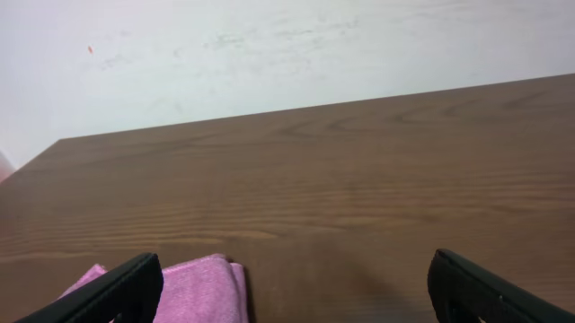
(1) How much do the fingers need to go left or right to get in line with the cloth at (202,299)? I need it in cm. Just the number. Positive means left.
Solution: 7.2
(2) Robot, how far forward along the gripper's pointing direction is the cloth at (202,299) from your fingertips? I need it in cm. Just the number.
Solution: 9.6
(3) In the gripper frame, how far must I translate up or down so I'm aligned with the cloth at (202,299)? I need it in cm. Just the number. Count up as positive.
Solution: -13.7
